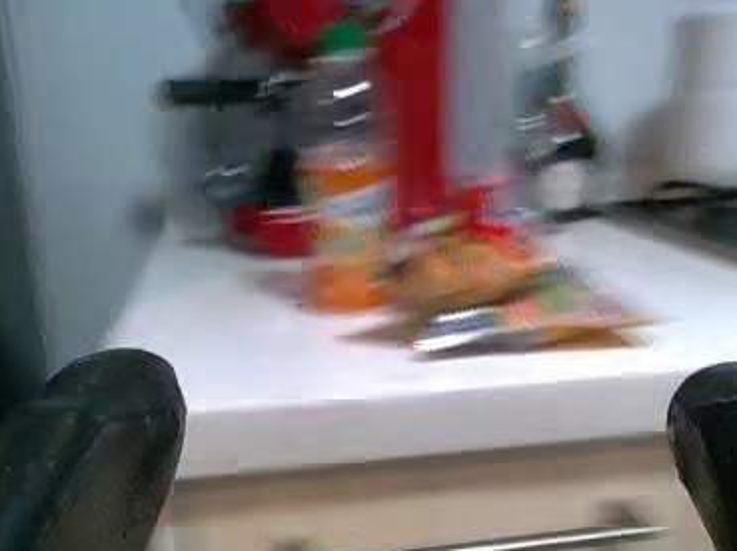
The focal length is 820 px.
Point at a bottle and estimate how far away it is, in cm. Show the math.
Pixel: (346, 172)
Edges: (337, 23), (353, 310)
Apparent size = sqrt((353 - 337)^2 + (310 - 23)^2) = 287 px
True size ≈ 17.8 cm
Distance = focal length * true size / apparent size = 820 * 17.8 / 287 = 50.9 cm
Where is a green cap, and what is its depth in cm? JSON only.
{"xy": [346, 34], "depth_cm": 50.0}
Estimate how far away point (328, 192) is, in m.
0.502
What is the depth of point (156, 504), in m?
0.094
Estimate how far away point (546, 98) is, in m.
0.840
